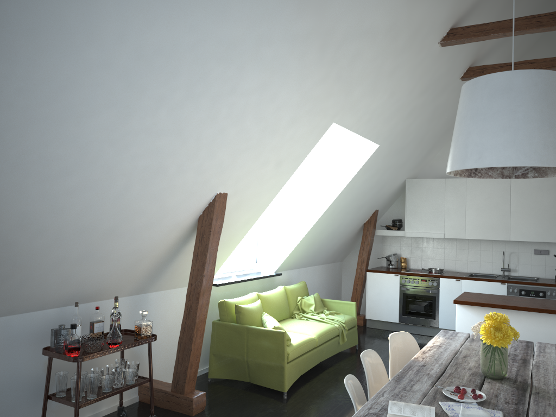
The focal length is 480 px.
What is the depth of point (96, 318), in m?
3.555
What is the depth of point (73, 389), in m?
3.181
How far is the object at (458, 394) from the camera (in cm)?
241.9
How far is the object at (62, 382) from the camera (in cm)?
330.6
